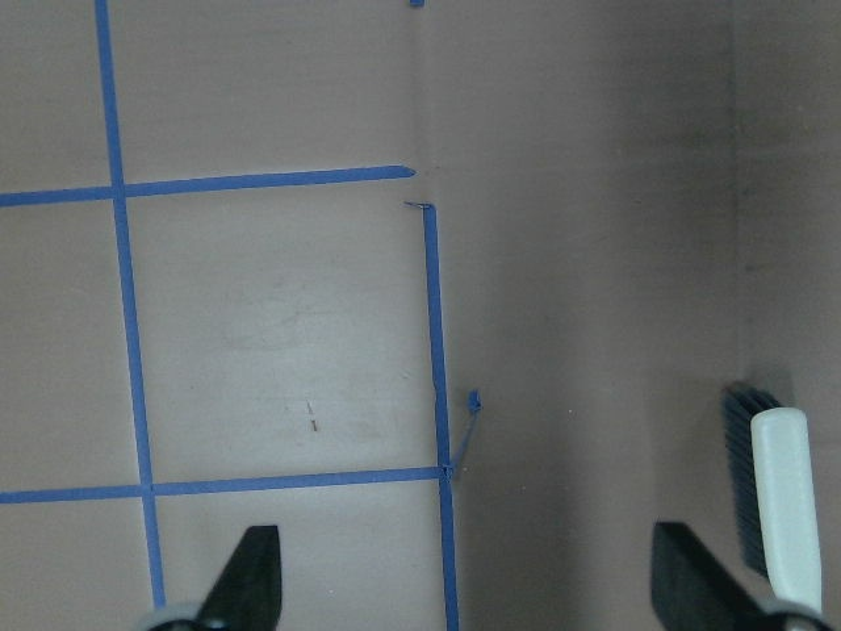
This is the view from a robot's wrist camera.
Question: Say how far the tool tip is from the brush at (778, 493).
Answer: ~0.366 meters

